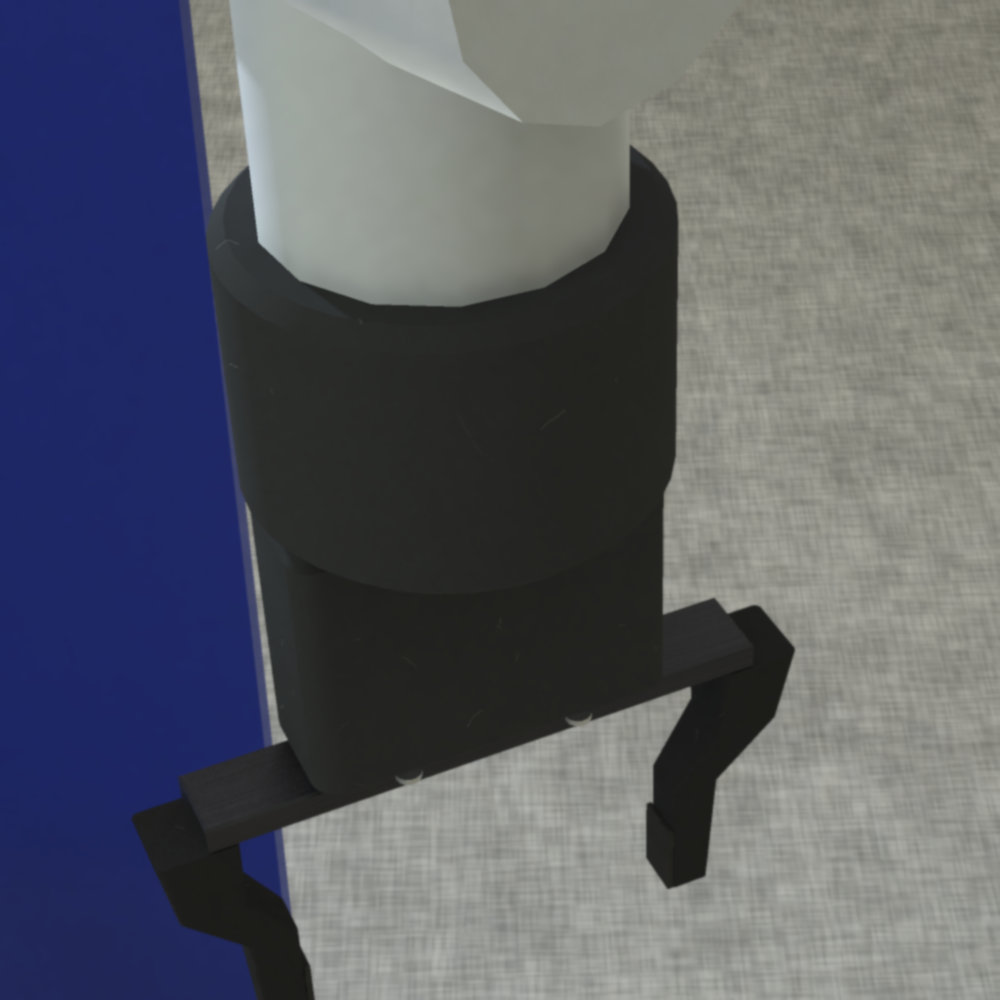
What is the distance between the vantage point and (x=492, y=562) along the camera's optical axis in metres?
0.362

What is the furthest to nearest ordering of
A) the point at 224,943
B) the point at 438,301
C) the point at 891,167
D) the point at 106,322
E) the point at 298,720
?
the point at 891,167 > the point at 224,943 > the point at 106,322 > the point at 298,720 > the point at 438,301

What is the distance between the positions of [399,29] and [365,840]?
5.867ft

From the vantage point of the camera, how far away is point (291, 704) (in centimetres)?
40.9

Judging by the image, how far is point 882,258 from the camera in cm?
275.3

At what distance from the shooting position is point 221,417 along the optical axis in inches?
28.88

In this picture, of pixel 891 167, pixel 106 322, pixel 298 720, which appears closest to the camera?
pixel 298 720

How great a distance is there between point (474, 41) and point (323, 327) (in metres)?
0.065

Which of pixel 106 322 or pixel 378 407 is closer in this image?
pixel 378 407

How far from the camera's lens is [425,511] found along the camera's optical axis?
1.164 feet

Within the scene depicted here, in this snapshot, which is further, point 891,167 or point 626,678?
point 891,167

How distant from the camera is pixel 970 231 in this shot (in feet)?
9.171

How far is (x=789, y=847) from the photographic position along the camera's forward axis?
2.027 m

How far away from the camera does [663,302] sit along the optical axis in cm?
35.8

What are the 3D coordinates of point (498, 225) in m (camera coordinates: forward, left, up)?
(0.334, 0.000, 0.040)

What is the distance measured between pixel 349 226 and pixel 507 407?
0.036m

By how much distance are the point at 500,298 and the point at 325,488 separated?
0.042 m

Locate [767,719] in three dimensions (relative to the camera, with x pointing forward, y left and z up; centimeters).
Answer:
(45.9, -5.3, -4.3)

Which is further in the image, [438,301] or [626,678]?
[626,678]

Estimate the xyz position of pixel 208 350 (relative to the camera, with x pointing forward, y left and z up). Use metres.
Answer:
(0.717, 0.090, 0.046)

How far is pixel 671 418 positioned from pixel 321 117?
0.276 ft

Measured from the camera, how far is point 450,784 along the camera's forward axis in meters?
2.094

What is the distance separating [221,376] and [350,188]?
398 millimetres
